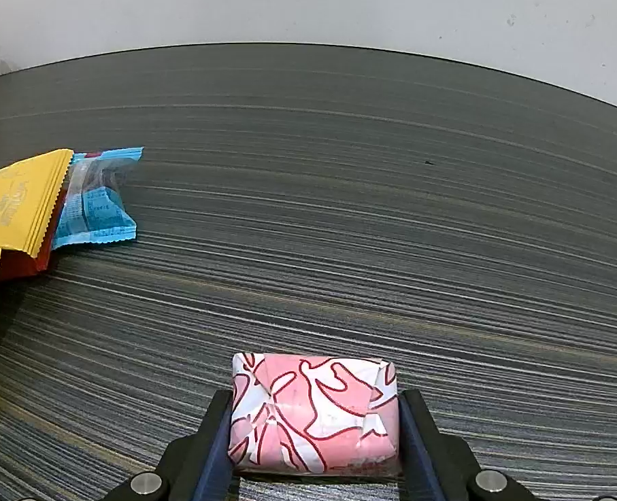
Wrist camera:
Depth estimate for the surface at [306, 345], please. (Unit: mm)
roughly 145 millimetres
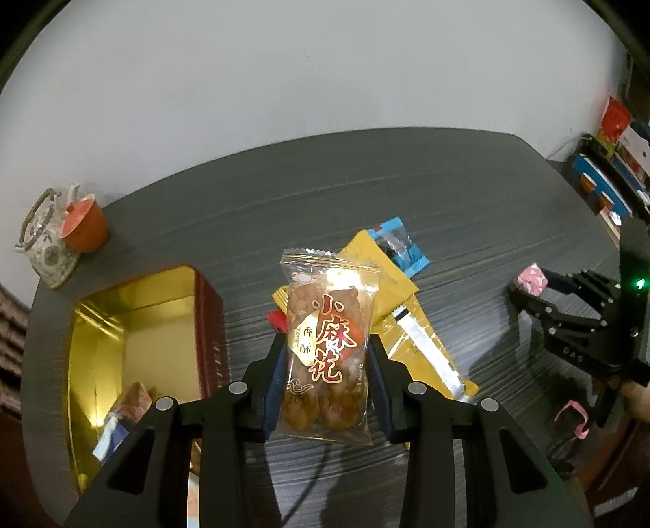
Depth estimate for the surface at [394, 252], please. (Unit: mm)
roughly 209 millimetres
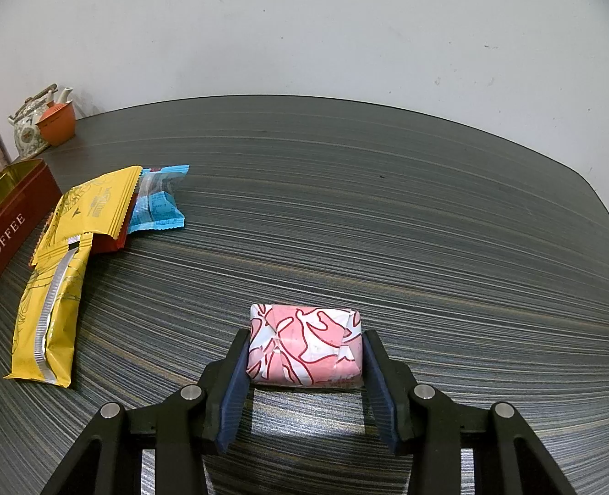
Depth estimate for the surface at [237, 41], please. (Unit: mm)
roughly 326 millimetres
